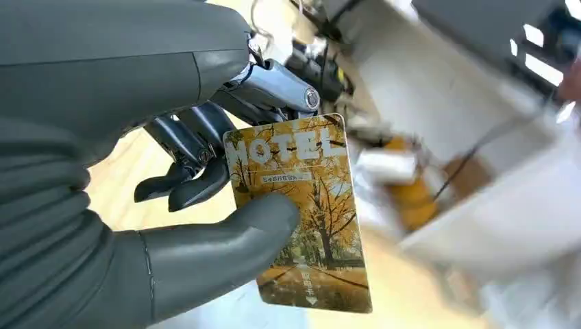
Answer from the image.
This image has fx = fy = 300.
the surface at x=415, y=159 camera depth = 50.2 centimetres.
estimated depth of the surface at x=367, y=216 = 40.8 centimetres.
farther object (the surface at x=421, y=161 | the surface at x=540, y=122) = The surface at x=421, y=161.
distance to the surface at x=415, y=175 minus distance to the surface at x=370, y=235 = 12.1 centimetres.
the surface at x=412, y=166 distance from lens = 49.8 centimetres.
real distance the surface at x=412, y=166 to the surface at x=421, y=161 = 2.7 centimetres.
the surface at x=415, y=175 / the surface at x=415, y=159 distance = 2.8 centimetres.
